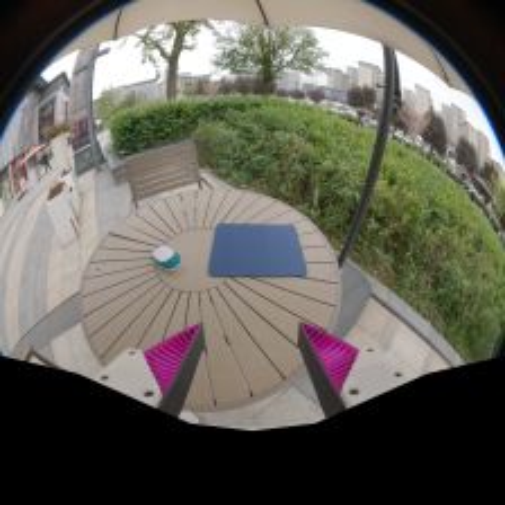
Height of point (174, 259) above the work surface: 0.028 meters
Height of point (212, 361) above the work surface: 0.000 meters
